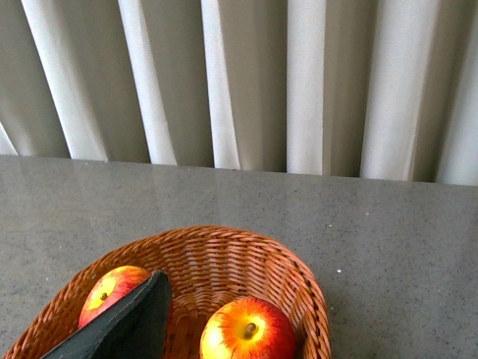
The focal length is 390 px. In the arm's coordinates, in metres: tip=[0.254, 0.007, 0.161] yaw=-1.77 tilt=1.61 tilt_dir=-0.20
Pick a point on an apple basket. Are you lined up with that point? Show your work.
Apple basket: at (305, 295)
Spot straight below the gripper: below the image
Error right in the image ≈ 0.012 m
Error up in the image ≈ 0.179 m
Image right, in the arm's axes = (cos(yaw), sin(yaw)) = (cos(-1.77), sin(-1.77)) = (-0.198, -0.980)
Image up, in the arm's axes = (-sin(yaw), cos(yaw)) = (0.980, -0.198)
Move = error right * image right + error up * image up = 0.012 * (-0.198, -0.980) + 0.179 * (0.980, -0.198) = (0.173, -0.047) m
New position = tip + move = (0.254, 0.007) + (0.173, -0.047) = (0.427, -0.040) m
Length of the move = sqrt(0.173^2 + (-0.047)^2) = 0.179 m
Lined up (within 0.02 m)? 0.179 >= 0.02, so no
